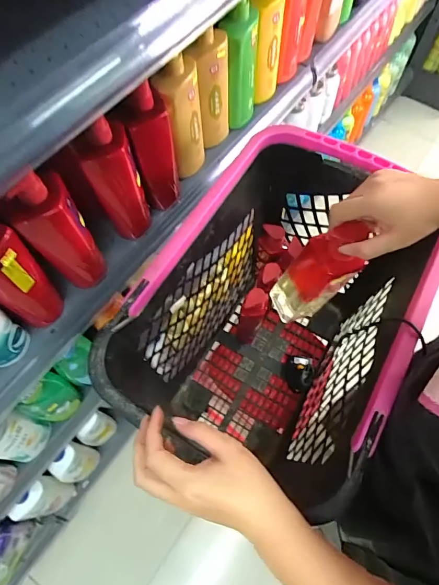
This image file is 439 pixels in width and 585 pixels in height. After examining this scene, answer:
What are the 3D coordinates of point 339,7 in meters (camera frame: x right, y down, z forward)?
(0.303, -0.716, 0.952)

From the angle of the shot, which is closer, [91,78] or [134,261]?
[91,78]

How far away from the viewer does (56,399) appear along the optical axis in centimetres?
79.8

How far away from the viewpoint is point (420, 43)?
1.730 m

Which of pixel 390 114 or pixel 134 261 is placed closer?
pixel 134 261

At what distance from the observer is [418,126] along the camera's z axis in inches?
78.81

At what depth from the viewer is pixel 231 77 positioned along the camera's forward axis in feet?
2.362

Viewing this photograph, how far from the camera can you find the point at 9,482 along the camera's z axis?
80.0cm

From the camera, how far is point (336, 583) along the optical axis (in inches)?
12.07

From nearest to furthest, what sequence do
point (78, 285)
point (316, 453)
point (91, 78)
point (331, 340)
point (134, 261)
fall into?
point (91, 78) < point (316, 453) < point (78, 285) < point (134, 261) < point (331, 340)

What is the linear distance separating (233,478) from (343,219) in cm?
29.5

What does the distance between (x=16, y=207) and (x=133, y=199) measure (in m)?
0.214

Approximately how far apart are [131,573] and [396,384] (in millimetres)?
1170

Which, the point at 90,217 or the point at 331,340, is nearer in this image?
the point at 90,217

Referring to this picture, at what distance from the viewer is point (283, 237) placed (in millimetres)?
842

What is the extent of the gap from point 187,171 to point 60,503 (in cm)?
96.2

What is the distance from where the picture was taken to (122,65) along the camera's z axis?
426 mm

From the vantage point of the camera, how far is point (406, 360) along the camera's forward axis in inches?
19.31

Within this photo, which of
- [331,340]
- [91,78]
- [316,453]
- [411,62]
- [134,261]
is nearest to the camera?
[91,78]

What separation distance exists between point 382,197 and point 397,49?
1.602 meters

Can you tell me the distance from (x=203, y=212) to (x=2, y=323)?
339 mm

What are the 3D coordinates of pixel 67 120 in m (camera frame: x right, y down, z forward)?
(-0.165, -0.188, 0.413)

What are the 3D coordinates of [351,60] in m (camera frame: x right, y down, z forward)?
(0.425, -0.747, 1.220)
